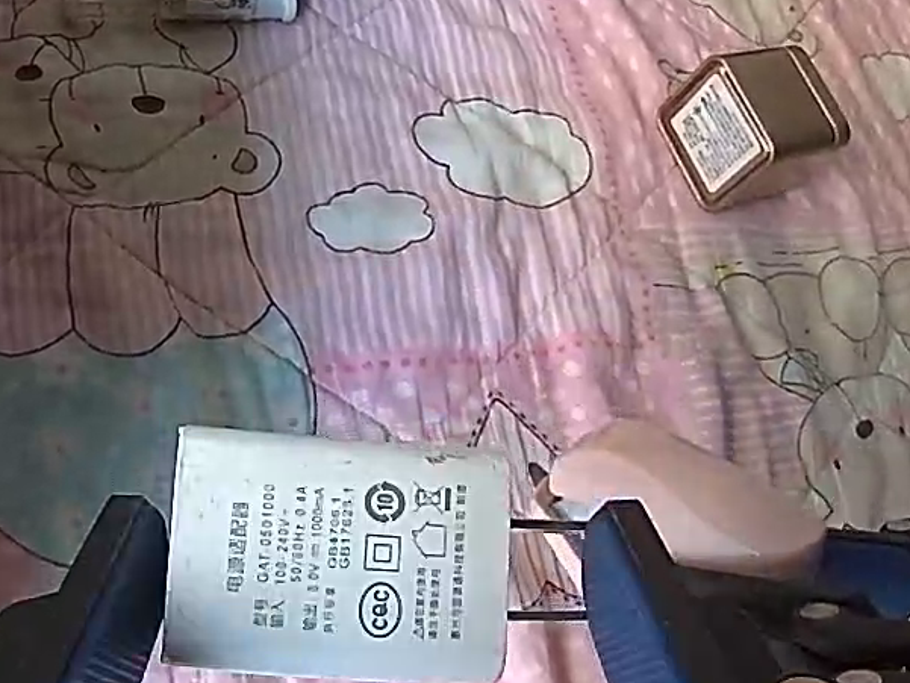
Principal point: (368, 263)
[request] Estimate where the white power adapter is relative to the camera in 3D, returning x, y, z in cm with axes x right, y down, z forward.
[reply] -0.4, 3.6, 10.4
